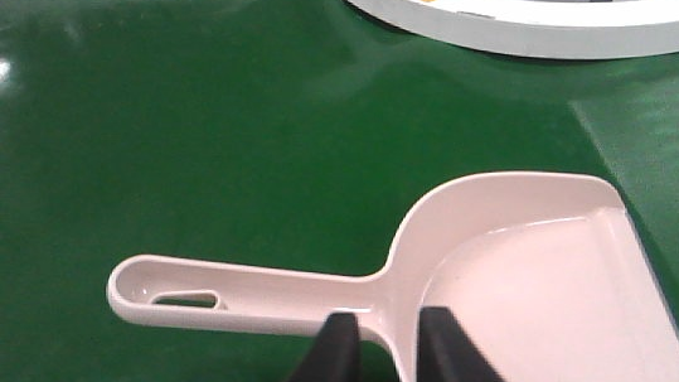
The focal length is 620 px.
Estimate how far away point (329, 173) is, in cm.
46.2
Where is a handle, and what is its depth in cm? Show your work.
Pixel: (153, 289)
Endpoints: (107, 286), (377, 311)
Size in the image = √((377 − 107)² + (311 − 286)²) = 271 px
True size ≈ 12.3 cm
Distance from the camera = focal length × true size ÷ size in the image = 620 × 12.3 ÷ 271 = 28.1 cm
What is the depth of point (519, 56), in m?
0.551
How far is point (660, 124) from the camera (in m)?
0.484
